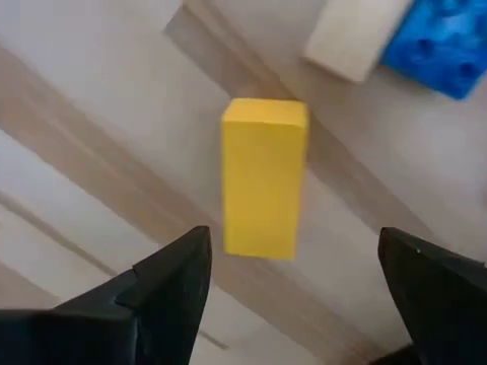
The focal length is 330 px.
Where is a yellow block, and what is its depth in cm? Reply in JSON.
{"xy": [264, 177], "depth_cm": 12.5}
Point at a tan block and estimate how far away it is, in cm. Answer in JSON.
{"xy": [355, 37], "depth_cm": 11.1}
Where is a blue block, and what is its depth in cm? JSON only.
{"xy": [457, 41], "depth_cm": 10.3}
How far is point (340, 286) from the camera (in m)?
0.187
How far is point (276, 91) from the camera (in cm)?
13.6
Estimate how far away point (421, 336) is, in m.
0.084
